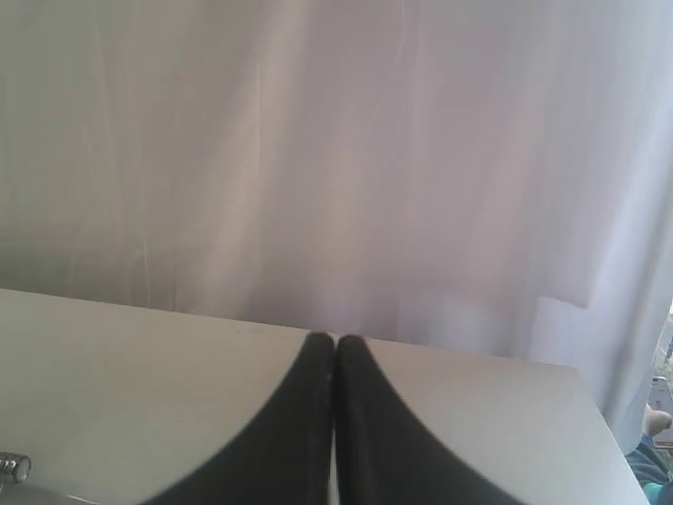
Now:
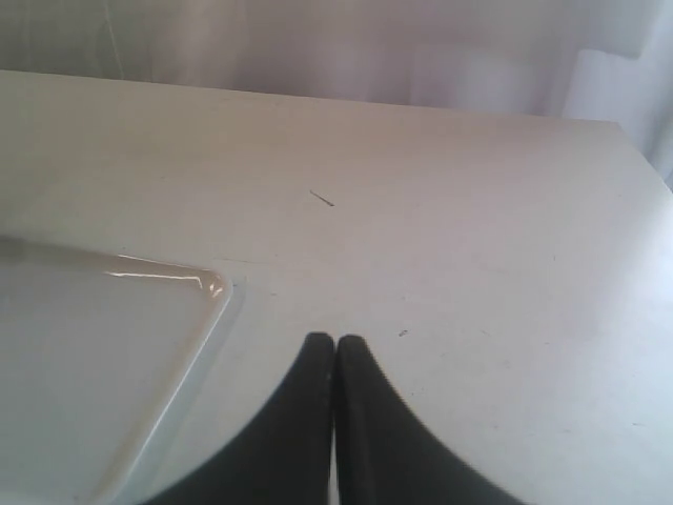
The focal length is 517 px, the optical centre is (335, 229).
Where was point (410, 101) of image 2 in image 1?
[397, 329]
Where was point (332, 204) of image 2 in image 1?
hidden
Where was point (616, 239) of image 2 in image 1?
[572, 497]
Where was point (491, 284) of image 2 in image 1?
out of view
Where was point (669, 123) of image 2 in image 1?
[622, 360]
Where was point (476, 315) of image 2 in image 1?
out of view
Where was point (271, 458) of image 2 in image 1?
on the gripper
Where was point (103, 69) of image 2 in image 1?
[134, 292]
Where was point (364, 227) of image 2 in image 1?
hidden
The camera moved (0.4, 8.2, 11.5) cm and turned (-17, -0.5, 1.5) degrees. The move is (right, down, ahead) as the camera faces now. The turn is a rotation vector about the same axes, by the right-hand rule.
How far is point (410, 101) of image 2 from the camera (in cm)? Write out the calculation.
Match in image 1: (397, 329)
Lens distortion: small
Without the rotation = (397, 329) rotated by (17, 0.5, -1.5) degrees = (401, 173)
Disparity in y = 173 - 101 = 72 px
Pixels from centre = 173 - 229 = -56 px
Depth = (focal length * move down - pixels from centre * move ahead) / disparity = (517 * 8.2 - (-56) * 11.5) / 72 = (4239.4 - (-644)) / 72 = 4883.4 / 72 = 67.8 cm
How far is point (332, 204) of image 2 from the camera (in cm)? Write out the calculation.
Match in image 1: hidden, so can't triangulate
Depth by eye ~ 46.2 cm
